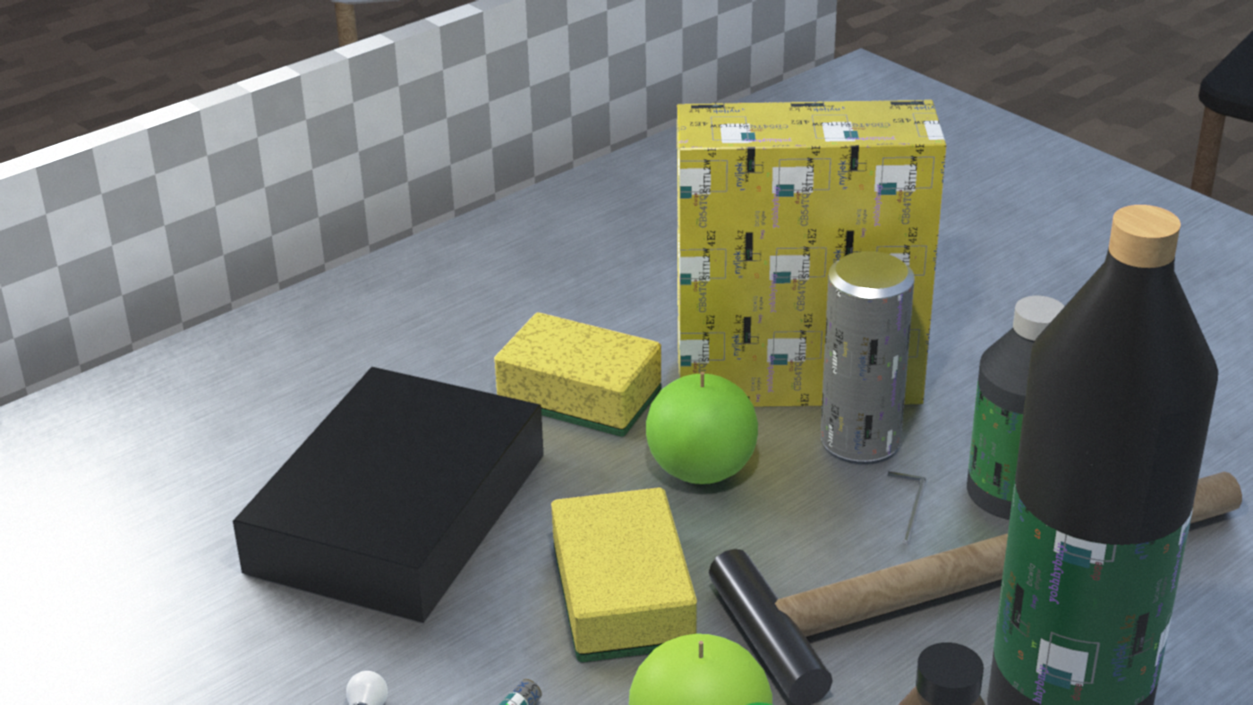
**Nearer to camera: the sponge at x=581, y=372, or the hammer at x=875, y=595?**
hammer

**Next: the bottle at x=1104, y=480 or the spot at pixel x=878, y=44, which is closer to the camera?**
bottle at x=1104, y=480

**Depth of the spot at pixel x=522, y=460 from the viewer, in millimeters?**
1185

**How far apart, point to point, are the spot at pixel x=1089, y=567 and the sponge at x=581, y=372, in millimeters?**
422

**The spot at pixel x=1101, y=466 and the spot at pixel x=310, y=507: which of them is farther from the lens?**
spot at pixel x=310, y=507

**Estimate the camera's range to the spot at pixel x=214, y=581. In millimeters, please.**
1123

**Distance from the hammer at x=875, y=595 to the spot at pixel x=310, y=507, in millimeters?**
340

